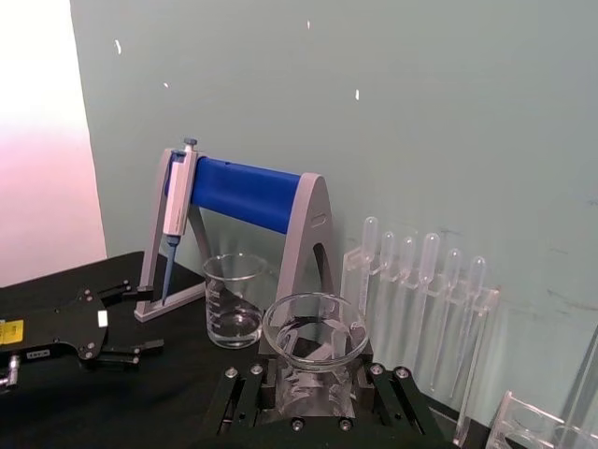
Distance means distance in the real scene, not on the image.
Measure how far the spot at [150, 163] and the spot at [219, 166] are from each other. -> 38.4 centimeters.
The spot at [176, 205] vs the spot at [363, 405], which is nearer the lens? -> The spot at [363, 405].
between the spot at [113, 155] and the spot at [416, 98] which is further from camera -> The spot at [113, 155].
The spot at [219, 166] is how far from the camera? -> 49.8 centimeters.
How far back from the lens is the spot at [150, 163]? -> 80.9 centimeters.
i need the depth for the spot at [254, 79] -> 54.7 centimeters.
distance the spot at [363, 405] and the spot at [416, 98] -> 34.3 centimeters.
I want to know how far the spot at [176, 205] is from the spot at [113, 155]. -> 52.2 centimeters.
